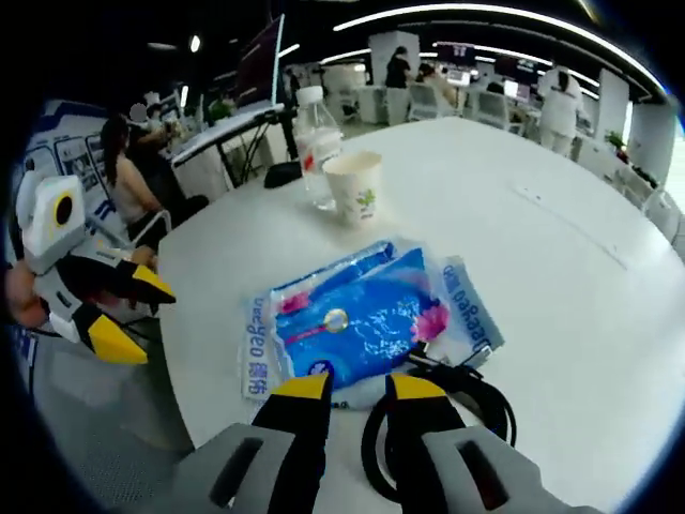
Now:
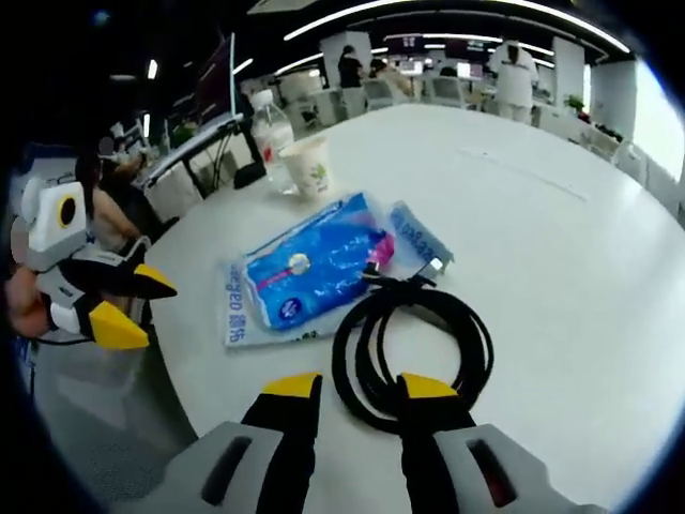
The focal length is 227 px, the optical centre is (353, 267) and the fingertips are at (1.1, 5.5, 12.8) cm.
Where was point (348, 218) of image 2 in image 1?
[399, 275]
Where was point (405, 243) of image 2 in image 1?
[455, 313]
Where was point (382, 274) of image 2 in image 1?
[430, 355]
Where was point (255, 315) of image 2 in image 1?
[279, 370]
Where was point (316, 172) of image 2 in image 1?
[363, 198]
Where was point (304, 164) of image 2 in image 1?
[351, 186]
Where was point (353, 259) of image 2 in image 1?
[399, 326]
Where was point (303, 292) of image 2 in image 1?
[337, 357]
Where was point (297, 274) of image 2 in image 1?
[331, 332]
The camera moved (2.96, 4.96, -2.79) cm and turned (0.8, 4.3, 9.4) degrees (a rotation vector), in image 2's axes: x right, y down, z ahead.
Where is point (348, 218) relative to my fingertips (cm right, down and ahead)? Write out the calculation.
In image 1: (399, 275)
Lens distortion: small
Corrected for the turn = (399, 275) rotated by (-0.8, -4.3, -9.4) degrees = (383, 272)
Shift in y = 272 - 218 = 54 px
Pixels from centre = 272 - 267 = 5 px
Depth = (focal length × move down - pixels from centre × move ahead) / shift = (227 × 4.96 - 5 × (-2.79)) / 54 = (1125.92 - (-13.95)) / 54 = 1139.87 / 54 = 21.1 cm
Right of the camera = (x - centre x) × depth / focal length = (348 - 353) × 21.1 / 227 = -0.5 cm
Down from the camera = (y - centre y) × depth / focal length = (218 - 267) × 21.1 / 227 = -4.6 cm
From the fingertips = (right, down, depth) - fingertips = (-0.5, -4.6, 21.1) - (1.1, 5.5, 12.8) = (-1.6, -10.1, 8.3) cm
Between the fingers? no
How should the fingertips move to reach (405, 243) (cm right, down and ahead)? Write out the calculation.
In image 1: (455, 313)
Lens distortion: small
Corrected for the turn = (455, 313) rotated by (-0.8, -4.3, -9.4) degrees = (442, 299)
Shift in y = 299 - 243 = 56 px
Pixels from centre = 299 - 267 = 32 px
Depth = (focal length × move down - pixels from centre × move ahead) / shift = (227 × 4.96 - 32 × (-2.79)) / 56 = (1125.92 - (-89.28)) / 56 = 1215.2 / 56 = 21.7 cm
Right of the camera = (x - centre x) × depth / focal length = (405 - 353) × 21.7 / 227 = 5.0 cm
Down from the camera = (y - centre y) × depth / focal length = (243 - 267) × 21.7 / 227 = -2.3 cm
From the fingertips = (right, down, depth) - fingertips = (5.0, -2.3, 21.7) - (1.1, 5.5, 12.8) = (3.9, -7.8, 8.9) cm
Between the fingers? no
